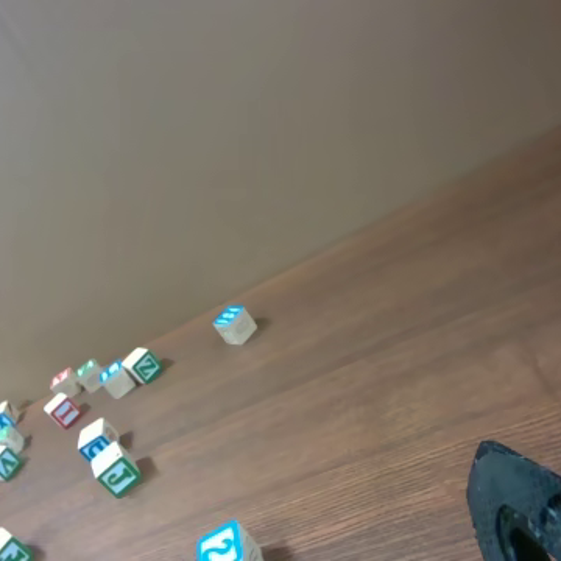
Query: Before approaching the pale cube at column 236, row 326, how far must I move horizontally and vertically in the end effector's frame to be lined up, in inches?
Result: right by 0.3 inches; down by 7.8 inches
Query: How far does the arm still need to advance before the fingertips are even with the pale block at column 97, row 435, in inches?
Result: 12.3 inches
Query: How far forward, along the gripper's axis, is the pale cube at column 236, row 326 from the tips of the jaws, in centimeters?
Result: 39.7 centimeters
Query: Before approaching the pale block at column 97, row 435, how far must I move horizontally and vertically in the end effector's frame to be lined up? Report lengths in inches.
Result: left by 5.0 inches; down by 10.8 inches
